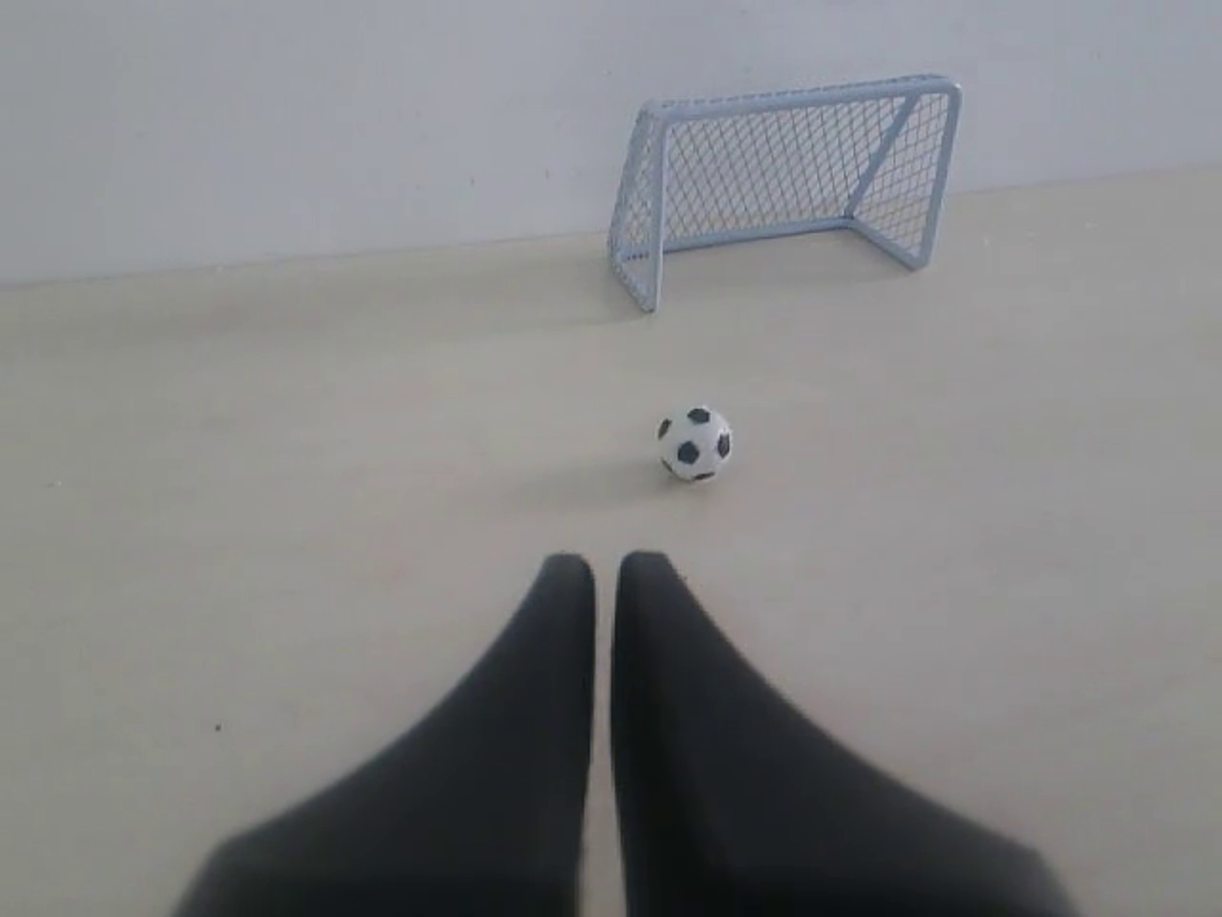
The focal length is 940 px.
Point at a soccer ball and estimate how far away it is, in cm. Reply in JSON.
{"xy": [694, 438], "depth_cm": 43.4}
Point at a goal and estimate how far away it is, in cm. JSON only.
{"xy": [833, 157], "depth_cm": 66.5}
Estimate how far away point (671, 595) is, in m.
0.103
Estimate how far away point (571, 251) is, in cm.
66.3
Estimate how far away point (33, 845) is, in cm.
28.8
